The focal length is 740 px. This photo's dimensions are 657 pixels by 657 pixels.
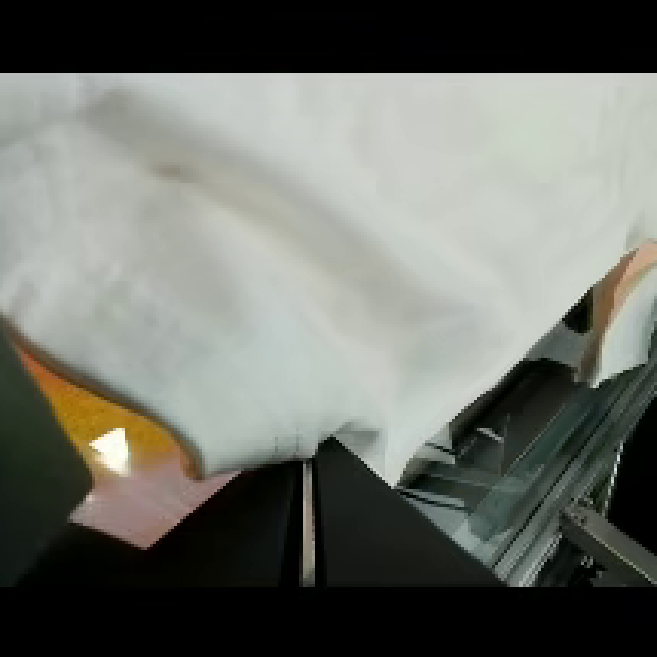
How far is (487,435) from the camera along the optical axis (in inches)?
17.10

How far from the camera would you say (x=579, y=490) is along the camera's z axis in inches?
21.58

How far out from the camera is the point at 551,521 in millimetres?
522

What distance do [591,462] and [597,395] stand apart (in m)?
0.053

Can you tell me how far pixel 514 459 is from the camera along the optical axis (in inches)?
17.40

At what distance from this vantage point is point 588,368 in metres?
0.516

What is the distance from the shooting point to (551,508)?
52.7cm

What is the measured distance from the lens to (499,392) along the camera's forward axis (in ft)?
1.497

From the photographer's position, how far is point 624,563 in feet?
1.579

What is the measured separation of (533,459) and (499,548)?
0.215 feet

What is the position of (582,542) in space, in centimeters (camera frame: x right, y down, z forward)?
(17.6, 14.9, 51.3)

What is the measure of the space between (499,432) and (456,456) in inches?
1.79

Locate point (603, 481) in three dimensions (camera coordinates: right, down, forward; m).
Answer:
(0.228, 0.127, 0.614)

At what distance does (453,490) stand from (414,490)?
3.0 cm

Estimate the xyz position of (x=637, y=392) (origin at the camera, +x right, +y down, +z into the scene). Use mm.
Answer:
(273, 57, 659)

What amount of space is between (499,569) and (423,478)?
138mm

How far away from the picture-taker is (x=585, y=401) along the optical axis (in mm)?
543
